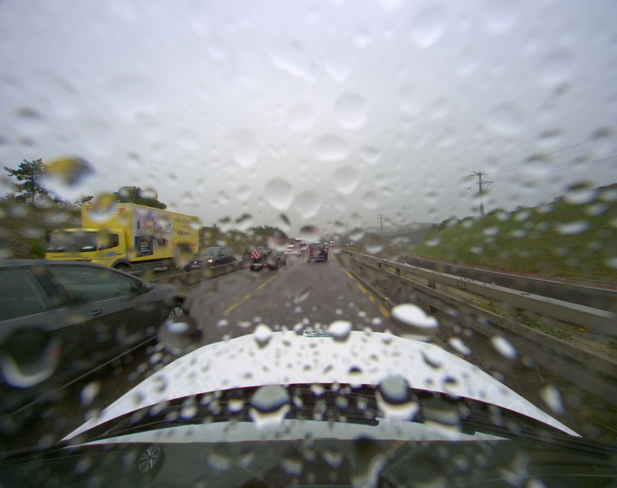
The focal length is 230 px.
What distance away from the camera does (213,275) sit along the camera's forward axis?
11080 mm

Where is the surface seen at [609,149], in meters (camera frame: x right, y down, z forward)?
(2.18, -0.67, 1.70)

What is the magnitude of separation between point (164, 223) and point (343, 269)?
11.0m

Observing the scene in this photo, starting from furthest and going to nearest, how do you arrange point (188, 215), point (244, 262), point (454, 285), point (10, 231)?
1. point (10, 231)
2. point (188, 215)
3. point (244, 262)
4. point (454, 285)

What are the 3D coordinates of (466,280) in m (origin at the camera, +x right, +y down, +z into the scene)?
(2.34, 0.56, 3.51)

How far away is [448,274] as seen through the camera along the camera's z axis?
3.99 metres

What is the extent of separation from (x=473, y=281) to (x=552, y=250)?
1750 millimetres

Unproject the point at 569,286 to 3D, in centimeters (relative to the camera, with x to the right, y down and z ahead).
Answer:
(191, 32, 172)

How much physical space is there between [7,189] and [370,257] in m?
58.4

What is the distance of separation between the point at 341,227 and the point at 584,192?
2281 cm

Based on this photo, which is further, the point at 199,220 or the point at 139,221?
the point at 199,220

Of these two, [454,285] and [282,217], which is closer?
[454,285]

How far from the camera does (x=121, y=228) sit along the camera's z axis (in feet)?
40.3

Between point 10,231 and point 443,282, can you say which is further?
point 10,231

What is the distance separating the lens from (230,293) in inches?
478

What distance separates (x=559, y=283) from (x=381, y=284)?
626 centimetres

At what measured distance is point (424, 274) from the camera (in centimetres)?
480

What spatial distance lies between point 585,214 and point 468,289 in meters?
1.93

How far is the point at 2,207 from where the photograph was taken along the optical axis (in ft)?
65.4

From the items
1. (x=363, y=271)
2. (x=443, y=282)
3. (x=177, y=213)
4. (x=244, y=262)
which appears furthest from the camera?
(x=177, y=213)

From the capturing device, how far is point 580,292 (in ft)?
5.59

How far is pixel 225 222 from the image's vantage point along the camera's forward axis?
12.4 meters

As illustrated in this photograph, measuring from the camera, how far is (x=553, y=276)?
177cm
